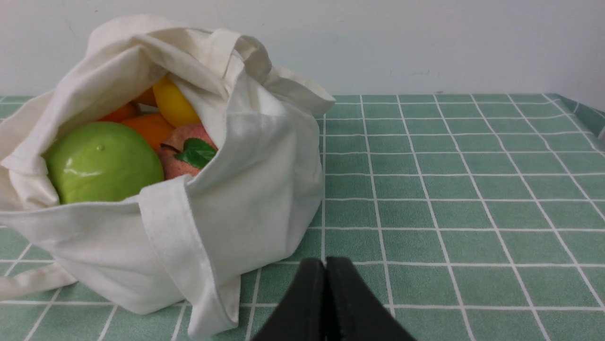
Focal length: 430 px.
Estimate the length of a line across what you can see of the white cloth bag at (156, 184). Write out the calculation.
True size ≈ 21.2 cm
Endpoints: (131, 311), (188, 27)
Size in the image = √((188 − 131)² + (311 − 27)²) = 290 px
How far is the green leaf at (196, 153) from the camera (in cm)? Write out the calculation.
True size ≈ 2.2 cm
Endpoints: (189, 163), (205, 142)
Size in the image = √((205 − 189)² + (163 − 142)²) = 26 px
Depth = focal length × true size / size in the image = 430 × 2.2 / 26 = 36.4 cm
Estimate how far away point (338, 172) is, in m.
0.45
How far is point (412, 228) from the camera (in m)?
0.38
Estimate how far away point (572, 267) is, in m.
0.34
